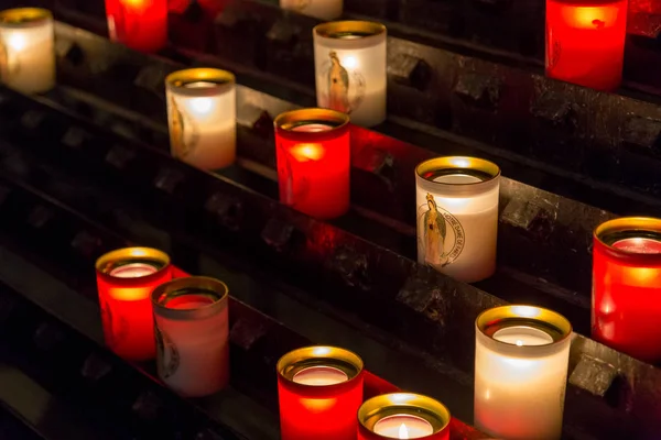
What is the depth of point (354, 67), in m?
1.881
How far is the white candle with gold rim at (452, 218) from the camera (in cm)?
172.7
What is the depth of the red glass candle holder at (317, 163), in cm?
183.1
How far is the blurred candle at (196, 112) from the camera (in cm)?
193.8
